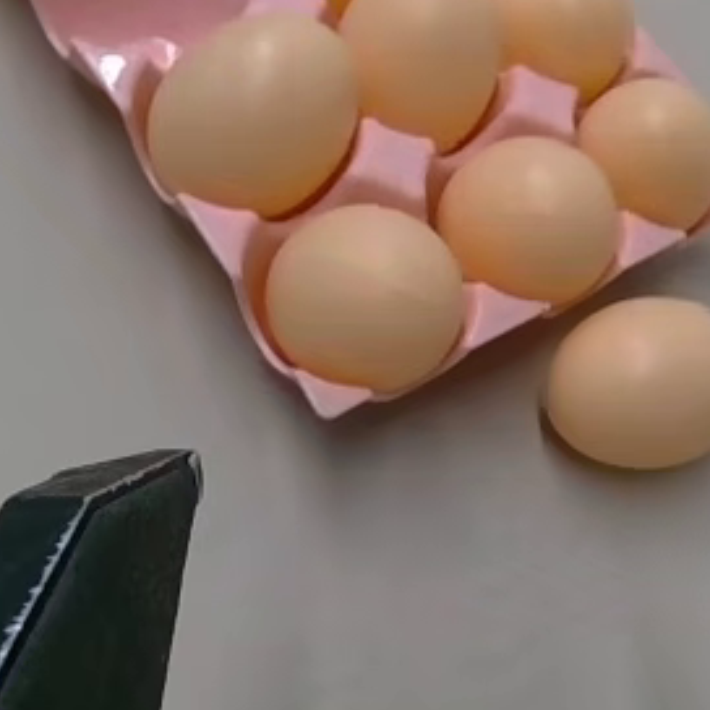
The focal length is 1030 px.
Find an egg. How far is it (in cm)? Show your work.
Location: (651, 377)
Edge pixels: (649, 298), (649, 468)
Size in pixels = 468 - 298 = 170 px
Actual size ~ 3.6 cm
Distance = focal length * actual size / size in pixels = 1030 * 3.6 / 170 = 21.8 cm
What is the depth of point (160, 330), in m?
0.226
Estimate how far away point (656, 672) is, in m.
0.203
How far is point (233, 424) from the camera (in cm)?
21.7
